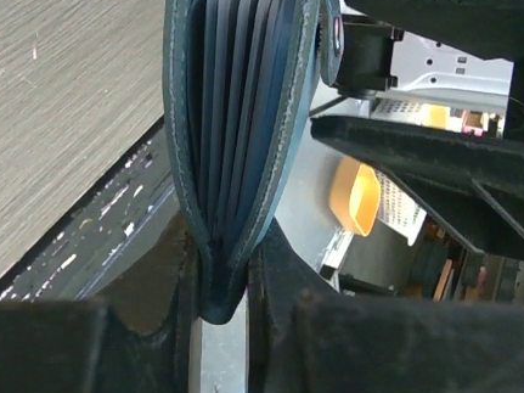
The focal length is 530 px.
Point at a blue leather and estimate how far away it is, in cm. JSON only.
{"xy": [252, 13], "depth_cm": 10.5}
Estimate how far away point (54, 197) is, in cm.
37.6
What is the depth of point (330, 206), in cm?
91.1
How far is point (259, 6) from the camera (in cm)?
10.3
